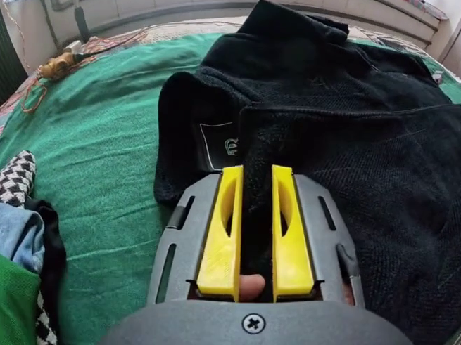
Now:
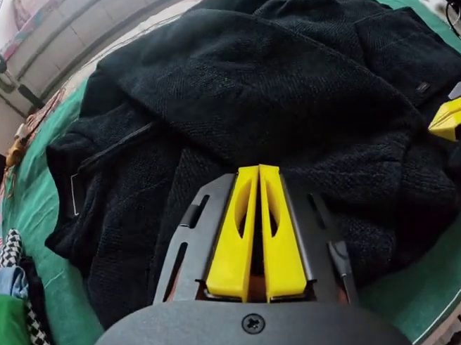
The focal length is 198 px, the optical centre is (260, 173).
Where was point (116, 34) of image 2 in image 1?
[188, 13]
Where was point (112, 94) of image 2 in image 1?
[268, 67]
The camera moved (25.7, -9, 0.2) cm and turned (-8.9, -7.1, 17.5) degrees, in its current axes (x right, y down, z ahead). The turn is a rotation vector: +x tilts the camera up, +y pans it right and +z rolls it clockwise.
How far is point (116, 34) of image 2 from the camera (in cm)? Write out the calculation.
Match in image 1: (188, 13)
Lens distortion: too large to triangulate
Depth ≈ 81.9 cm
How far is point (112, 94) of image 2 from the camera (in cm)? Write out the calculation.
Match in image 1: (268, 67)
Lens distortion: too large to triangulate
Depth ≈ 28.6 cm
